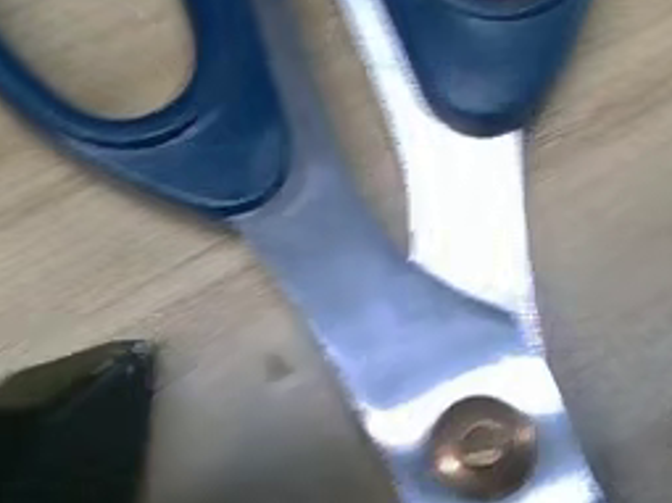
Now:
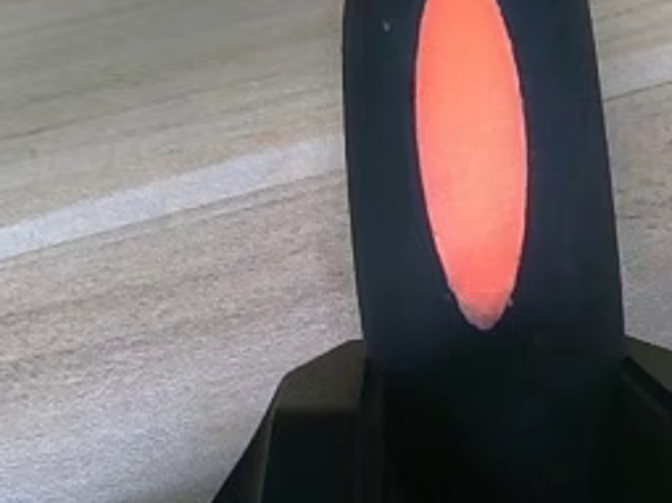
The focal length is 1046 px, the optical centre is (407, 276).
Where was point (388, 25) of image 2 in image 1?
out of view
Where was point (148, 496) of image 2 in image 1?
out of view
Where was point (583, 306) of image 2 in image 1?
moved
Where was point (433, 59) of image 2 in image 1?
out of view
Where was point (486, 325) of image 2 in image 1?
out of view
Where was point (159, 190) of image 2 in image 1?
out of view
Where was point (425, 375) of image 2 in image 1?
out of view
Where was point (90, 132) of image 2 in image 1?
out of view
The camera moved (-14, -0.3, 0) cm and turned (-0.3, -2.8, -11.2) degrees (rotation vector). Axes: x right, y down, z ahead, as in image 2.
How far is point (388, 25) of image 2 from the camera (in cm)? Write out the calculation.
Same point in image 1: out of view, so can't triangulate
Depth ≈ 9.4 cm
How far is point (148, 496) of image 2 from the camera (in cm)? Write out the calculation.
Same point in image 1: out of view, so can't triangulate
Depth ≈ 10.4 cm
